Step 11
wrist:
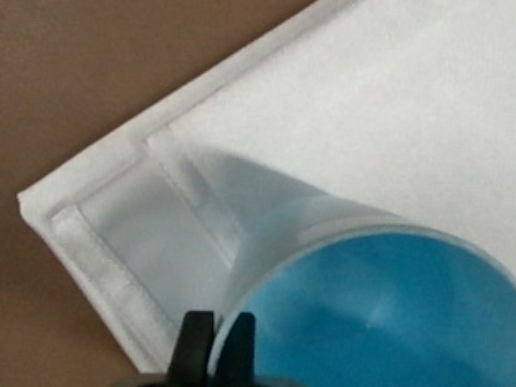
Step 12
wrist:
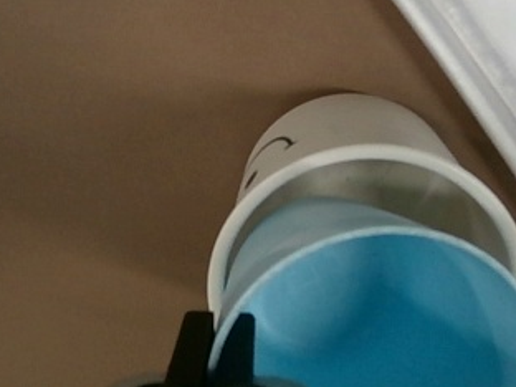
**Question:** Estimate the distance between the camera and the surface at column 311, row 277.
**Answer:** About 21.9 cm

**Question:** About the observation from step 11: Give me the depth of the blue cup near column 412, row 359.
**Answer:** About 20.0 cm

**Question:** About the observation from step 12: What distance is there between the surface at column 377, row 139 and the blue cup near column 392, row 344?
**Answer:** About 6.9 cm

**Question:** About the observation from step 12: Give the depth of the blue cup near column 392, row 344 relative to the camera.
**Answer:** About 20.3 cm

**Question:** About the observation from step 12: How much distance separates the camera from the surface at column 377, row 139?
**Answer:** About 17.2 cm

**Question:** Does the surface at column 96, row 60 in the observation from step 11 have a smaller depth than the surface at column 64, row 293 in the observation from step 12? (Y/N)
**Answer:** Y

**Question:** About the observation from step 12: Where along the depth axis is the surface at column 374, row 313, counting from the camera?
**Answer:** About 21.5 cm

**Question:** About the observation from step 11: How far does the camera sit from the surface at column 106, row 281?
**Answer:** About 21.8 cm

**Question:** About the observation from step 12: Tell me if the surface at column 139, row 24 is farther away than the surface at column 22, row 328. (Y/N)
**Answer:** N

